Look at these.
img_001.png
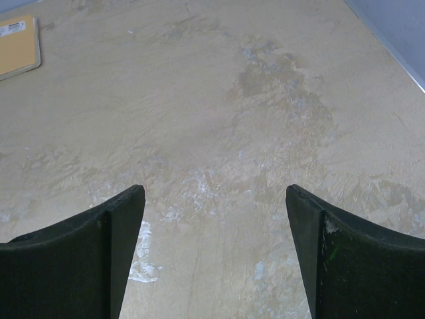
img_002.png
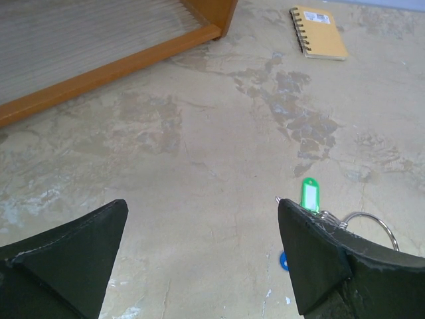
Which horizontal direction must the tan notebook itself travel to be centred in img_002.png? left
